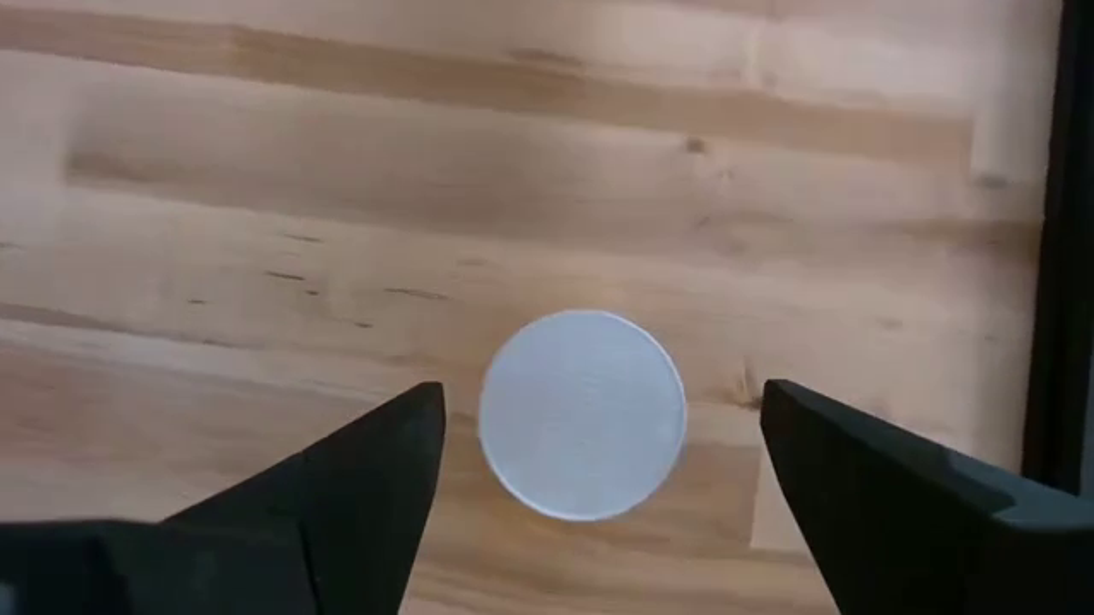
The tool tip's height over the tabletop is 0.075 m.
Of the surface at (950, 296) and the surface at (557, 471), the surface at (950, 296) is lower.
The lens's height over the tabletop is 0.185 m.
